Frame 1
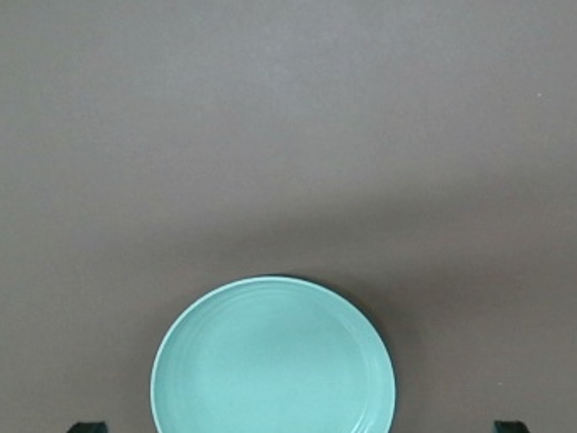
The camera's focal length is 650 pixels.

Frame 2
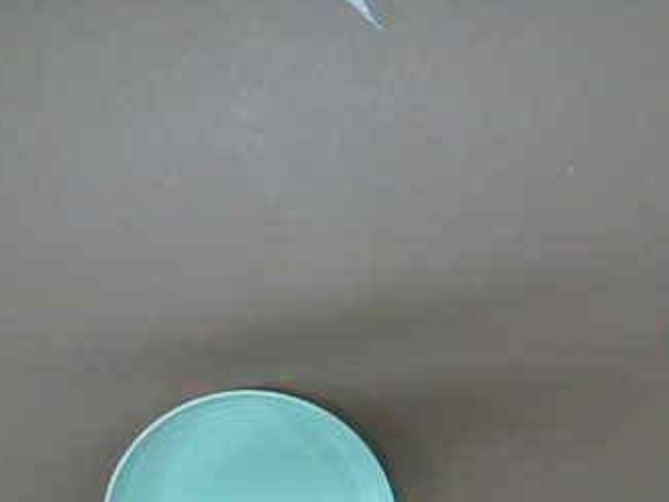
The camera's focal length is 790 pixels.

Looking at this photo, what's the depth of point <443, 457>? 54.5 cm
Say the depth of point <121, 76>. 52.2 cm
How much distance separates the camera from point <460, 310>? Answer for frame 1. 53.8 cm
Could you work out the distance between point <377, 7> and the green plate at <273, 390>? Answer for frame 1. 32.6 cm
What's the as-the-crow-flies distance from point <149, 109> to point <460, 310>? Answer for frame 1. 30.4 cm
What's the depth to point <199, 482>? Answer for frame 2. 53.8 cm
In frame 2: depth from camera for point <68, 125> 52.3 cm
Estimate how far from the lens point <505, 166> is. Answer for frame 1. 51.7 cm
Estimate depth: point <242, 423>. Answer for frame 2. 53.4 cm
